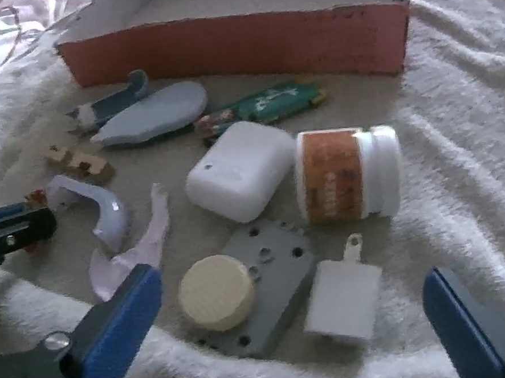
the orange label physical width = 2.3 centimeters.
measured distance the small white block at pixel <346, 287> to the orange label at pixel <333, 187> = 4.0 centimeters.
the orange label tip-to-tip length = 3.8 centimeters.
